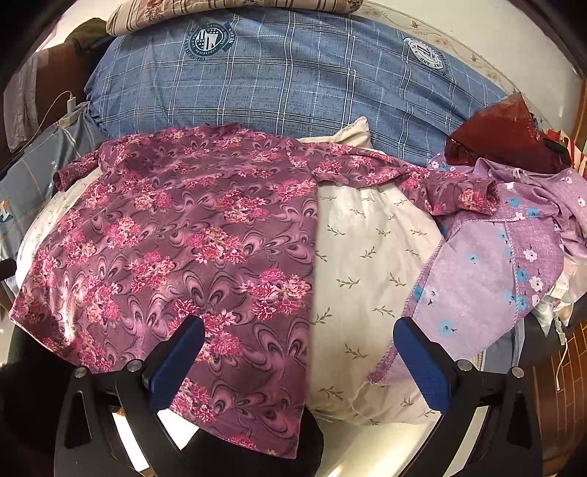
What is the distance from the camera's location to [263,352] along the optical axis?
18.8cm

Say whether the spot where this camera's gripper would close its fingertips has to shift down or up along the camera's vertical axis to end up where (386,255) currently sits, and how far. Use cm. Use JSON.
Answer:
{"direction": "up", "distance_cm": 3.1}

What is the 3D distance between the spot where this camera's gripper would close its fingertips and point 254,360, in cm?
9.0

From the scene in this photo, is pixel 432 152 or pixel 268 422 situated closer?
pixel 268 422

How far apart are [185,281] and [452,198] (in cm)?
37.2

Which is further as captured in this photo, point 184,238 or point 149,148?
point 149,148

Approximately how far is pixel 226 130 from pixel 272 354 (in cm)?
47.0

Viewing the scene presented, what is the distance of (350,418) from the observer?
7.13 inches

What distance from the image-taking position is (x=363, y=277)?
0.860 feet

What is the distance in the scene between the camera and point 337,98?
0.453 m

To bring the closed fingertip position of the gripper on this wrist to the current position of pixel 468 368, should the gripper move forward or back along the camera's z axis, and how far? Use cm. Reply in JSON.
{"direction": "back", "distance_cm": 7.1}

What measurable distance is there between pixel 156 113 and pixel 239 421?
0.704 m

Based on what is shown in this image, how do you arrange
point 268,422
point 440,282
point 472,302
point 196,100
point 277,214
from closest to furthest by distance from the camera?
point 268,422
point 472,302
point 440,282
point 277,214
point 196,100

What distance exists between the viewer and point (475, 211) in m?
0.251

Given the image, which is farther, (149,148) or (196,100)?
(196,100)

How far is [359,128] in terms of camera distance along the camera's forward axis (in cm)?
44.7

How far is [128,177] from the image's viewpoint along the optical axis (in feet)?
1.009

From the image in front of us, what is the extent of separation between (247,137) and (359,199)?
0.928 feet

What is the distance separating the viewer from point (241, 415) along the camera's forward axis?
15.2cm

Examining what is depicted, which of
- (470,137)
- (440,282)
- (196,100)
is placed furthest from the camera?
(196,100)

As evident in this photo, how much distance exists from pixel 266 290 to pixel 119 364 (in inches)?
7.43

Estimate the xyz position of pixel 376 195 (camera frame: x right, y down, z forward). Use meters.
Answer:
(0.138, -0.096, 0.364)

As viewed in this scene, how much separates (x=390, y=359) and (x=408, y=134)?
514mm

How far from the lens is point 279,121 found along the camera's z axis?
1.610 ft

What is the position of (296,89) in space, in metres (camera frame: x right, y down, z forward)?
(0.001, -0.398, 0.454)

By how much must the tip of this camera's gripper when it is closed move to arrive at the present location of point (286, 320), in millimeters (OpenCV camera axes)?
(-11, 30, 80)

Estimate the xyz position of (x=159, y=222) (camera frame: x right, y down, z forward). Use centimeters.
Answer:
(-19.3, -4.0, 27.5)
